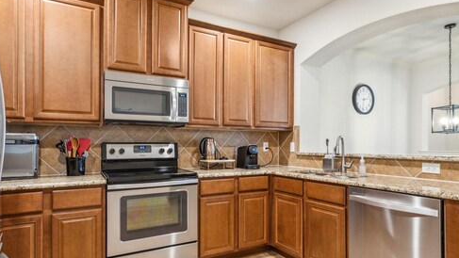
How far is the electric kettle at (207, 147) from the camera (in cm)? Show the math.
Endpoints: (208, 136), (208, 160)
True span ≈ 25.6 cm
Apparent span = 160 - 136 = 24 px
Focal length ≈ 290 px
Depth = focal length × true span / apparent span = 290 × 25.6 / 24 = 309.3 cm
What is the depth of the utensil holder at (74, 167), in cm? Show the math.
Endpoints: (66, 166), (85, 166)
True span ≈ 16.8 cm
Apparent span = 85 - 66 = 19 px
Depth = focal length × true span / apparent span = 290 × 16.8 / 19 = 256.4 cm
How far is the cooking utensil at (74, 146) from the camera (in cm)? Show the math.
Endpoints: (74, 136), (74, 157)
True span ≈ 17.8 cm
Apparent span = 157 - 136 = 21 px
Depth = focal length × true span / apparent span = 290 × 17.8 / 21 = 245.8 cm
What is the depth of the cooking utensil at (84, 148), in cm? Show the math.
Endpoints: (84, 138), (84, 156)
True span ≈ 16.5 cm
Apparent span = 156 - 138 = 18 px
Depth = focal length × true span / apparent span = 290 × 16.5 / 18 = 265.8 cm
